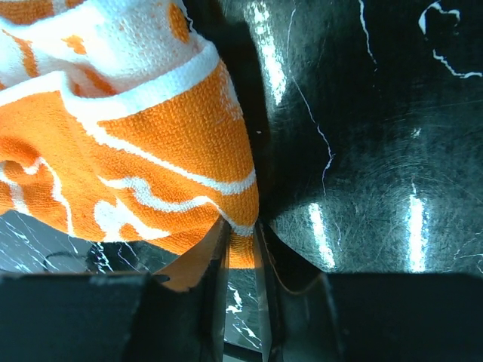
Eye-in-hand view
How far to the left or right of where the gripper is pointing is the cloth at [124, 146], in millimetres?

left by 40 millimetres

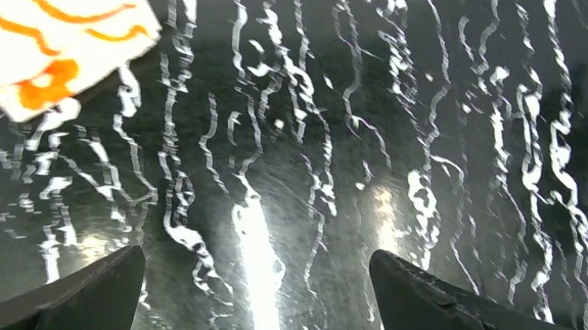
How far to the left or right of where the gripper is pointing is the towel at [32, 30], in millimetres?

left by 138 millimetres

